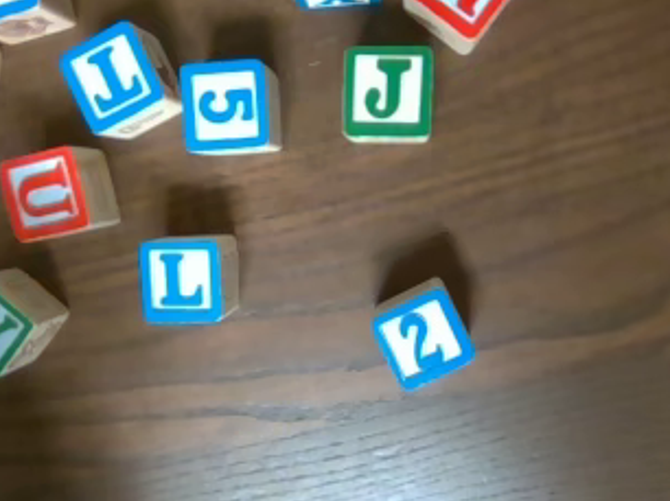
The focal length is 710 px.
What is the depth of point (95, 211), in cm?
26.7
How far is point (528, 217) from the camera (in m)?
0.275
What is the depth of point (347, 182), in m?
0.279
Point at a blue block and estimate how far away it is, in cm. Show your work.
Location: (419, 329)
Edge pixels: (401, 296), (441, 376)
Size in the image = √((441 − 401)² + (376 − 296)²) = 89 px
Actual size ≈ 3.3 cm
Depth = focal length × actual size / size in the image = 710 × 3.3 / 89 = 26.3 cm
